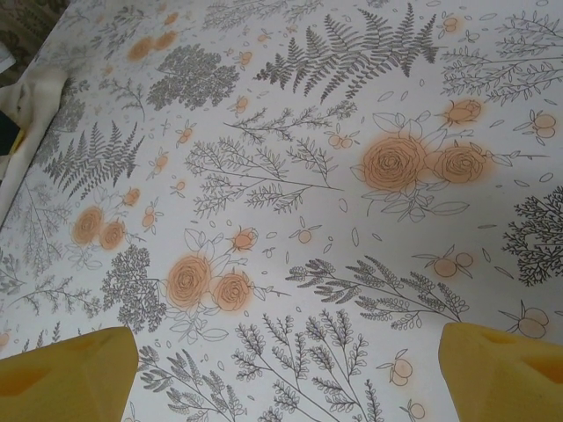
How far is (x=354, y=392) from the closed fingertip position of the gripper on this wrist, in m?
0.121

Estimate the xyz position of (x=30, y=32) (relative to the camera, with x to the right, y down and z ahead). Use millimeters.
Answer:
(-459, -323, 614)

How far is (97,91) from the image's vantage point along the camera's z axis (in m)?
0.435

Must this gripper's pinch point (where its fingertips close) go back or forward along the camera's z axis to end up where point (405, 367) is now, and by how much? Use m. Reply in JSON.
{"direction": "forward", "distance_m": 0.090}

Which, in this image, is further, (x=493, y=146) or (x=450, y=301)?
(x=493, y=146)

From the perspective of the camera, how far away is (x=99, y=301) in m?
0.292

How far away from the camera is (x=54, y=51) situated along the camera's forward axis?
0.541 m

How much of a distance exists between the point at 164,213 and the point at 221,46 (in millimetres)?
192

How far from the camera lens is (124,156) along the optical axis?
0.357 meters

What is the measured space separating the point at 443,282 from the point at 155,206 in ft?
0.790

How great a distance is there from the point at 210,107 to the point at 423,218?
0.223 metres

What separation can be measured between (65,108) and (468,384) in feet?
1.735

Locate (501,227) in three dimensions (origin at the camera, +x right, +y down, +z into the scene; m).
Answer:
(0.122, 0.009, 0.190)

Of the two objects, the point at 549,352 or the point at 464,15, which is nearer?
the point at 549,352

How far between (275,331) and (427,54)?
0.749 feet

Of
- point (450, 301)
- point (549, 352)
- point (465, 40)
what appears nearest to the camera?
point (549, 352)

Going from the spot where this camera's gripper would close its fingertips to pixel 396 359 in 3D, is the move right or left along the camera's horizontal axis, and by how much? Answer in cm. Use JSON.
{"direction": "right", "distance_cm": 6.0}

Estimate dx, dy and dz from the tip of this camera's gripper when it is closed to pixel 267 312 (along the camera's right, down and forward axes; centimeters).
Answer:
(-1.2, 3.2, 13.3)

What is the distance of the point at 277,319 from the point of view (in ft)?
0.728

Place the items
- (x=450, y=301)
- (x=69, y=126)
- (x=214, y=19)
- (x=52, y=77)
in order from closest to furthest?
(x=450, y=301) < (x=214, y=19) < (x=69, y=126) < (x=52, y=77)

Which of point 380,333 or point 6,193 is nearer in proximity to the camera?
point 380,333

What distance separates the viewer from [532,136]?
203mm

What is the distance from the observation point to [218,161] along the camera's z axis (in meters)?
0.299

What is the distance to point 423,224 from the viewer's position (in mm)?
208

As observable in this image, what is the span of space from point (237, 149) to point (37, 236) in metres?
0.249

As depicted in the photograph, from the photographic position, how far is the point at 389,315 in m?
0.196

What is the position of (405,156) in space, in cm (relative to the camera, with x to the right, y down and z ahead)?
(8.2, -3.6, 23.0)
